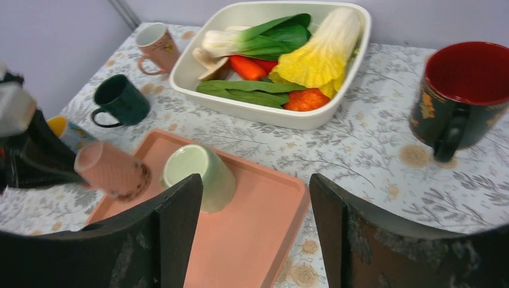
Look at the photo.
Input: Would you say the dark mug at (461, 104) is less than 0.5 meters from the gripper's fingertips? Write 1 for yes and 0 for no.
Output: 1
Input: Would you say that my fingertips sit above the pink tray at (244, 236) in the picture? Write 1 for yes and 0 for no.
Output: 1.
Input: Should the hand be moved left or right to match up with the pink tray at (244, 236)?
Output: Left.
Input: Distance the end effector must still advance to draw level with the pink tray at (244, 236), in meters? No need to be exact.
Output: 0.06 meters.
